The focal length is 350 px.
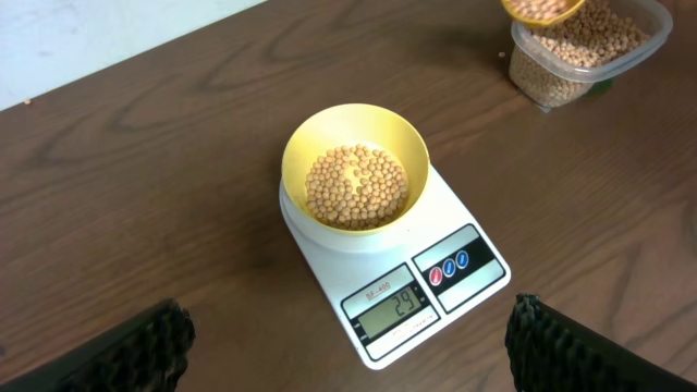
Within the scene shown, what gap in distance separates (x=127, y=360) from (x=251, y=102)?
15.17 inches

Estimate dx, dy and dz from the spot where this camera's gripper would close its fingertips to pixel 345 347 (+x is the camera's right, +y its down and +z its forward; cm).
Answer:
(-0.3, 9.5, 20.5)

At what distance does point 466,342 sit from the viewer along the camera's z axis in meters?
0.298

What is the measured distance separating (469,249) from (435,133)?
0.143 meters

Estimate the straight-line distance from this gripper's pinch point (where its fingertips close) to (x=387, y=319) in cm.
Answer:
21.3

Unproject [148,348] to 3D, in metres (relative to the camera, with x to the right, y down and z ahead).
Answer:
(-0.048, 0.036, 0.083)

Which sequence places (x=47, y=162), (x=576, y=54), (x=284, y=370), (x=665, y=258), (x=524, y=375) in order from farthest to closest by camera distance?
1. (x=47, y=162)
2. (x=576, y=54)
3. (x=665, y=258)
4. (x=284, y=370)
5. (x=524, y=375)

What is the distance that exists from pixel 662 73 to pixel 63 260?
0.702m

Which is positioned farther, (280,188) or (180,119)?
(180,119)

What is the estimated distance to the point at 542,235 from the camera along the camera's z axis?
1.114 ft

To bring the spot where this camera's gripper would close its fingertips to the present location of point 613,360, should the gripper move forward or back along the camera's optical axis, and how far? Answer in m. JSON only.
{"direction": "back", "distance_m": 0.031}

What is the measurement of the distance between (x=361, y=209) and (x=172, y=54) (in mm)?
348

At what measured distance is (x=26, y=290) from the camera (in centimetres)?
32.8

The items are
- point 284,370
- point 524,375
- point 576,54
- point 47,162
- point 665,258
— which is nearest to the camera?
point 524,375

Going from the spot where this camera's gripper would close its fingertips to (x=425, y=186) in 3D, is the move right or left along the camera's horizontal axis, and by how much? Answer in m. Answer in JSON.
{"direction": "right", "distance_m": 0.058}

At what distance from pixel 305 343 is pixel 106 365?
251mm

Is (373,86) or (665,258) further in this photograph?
(373,86)

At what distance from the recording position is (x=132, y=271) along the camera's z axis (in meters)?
0.334

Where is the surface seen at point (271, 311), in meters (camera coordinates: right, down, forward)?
(-0.070, 0.103, 0.315)

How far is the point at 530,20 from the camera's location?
0.277 metres

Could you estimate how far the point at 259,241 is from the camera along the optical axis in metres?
0.345

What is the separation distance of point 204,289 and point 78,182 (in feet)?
0.643

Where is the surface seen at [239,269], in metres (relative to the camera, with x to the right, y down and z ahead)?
(-0.105, 0.069, 0.332)

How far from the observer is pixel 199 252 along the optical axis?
1.119 ft

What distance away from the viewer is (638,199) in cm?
35.4

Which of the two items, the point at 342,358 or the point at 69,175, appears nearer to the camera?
the point at 342,358

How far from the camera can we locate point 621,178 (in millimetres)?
365
